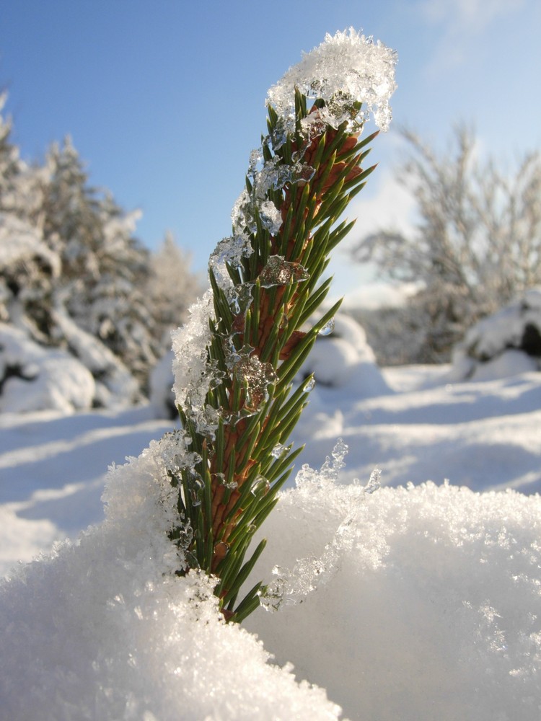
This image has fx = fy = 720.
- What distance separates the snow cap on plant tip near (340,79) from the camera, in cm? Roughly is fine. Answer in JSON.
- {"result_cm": 12}
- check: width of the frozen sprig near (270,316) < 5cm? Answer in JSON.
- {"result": true}
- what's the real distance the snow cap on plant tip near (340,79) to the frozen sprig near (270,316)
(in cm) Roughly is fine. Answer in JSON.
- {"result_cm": 4}
